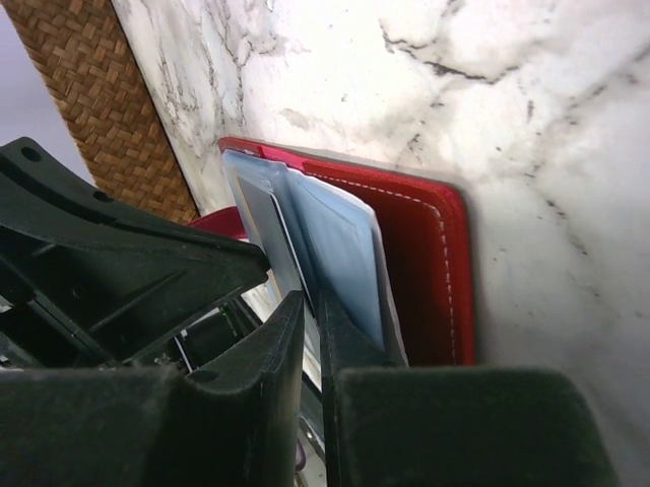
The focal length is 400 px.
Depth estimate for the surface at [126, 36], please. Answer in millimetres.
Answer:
approximately 352 millimetres
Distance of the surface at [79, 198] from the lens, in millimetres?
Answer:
approximately 173 millimetres
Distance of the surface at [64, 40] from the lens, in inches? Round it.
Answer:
approximately 13 inches
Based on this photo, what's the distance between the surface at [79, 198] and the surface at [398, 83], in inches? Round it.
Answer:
approximately 6 inches
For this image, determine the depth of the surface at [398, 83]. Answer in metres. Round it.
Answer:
approximately 0.08 metres
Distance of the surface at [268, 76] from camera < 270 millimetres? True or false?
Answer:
true
